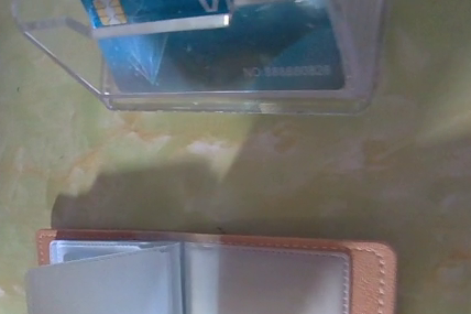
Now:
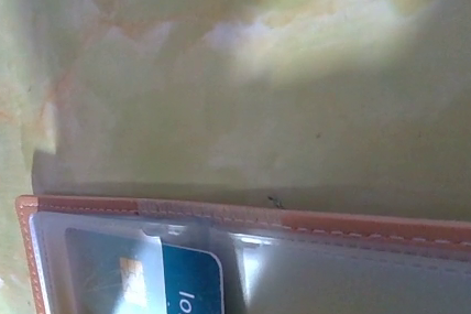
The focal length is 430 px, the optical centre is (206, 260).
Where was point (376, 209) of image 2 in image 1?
[269, 233]
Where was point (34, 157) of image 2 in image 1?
[57, 200]
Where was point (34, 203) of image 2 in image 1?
[53, 234]
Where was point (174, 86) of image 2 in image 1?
[168, 168]
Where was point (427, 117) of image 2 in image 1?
[288, 194]
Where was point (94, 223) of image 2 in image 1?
[108, 241]
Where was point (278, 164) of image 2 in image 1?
[223, 211]
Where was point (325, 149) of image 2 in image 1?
[246, 205]
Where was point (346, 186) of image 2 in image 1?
[255, 223]
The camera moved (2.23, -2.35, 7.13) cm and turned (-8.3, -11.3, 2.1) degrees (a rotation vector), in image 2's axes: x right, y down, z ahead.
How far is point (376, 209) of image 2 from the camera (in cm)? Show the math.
Same point in image 1: (269, 233)
Lens distortion: small
Without the rotation = (269, 233) rotated by (8.3, 11.3, -2.1) degrees = (360, 162)
Disparity in y = 162 − 209 = -47 px
Pixels from centre = 162 − 260 = -98 px
Depth = (focal length × move down − pixels from centre × move ahead) ÷ disparity = (430 × (-2.35) − (-98) × 7.13) ÷ (-47) = (-1010.5 − (-698.74)) ÷ (-47) = -311.76 ÷ (-47) = 6.6 cm
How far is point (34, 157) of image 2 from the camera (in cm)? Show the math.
Same point in image 1: (57, 200)
Lens distortion: small
Without the rotation = (57, 200) rotated by (8.3, 11.3, -2.1) degrees = (141, 143)
Disparity in x = 141 − 34 = 107 px
Pixels from centre = 141 − 206 = -65 px
Depth = (focal length × move right − pixels from centre × move ahead) ÷ disparity = (430 × 2.23 − (-65) × 7.13) ÷ 107 = (958.9 − (-463.45)) ÷ 107 = 1422.35 ÷ 107 = 13.3 cm
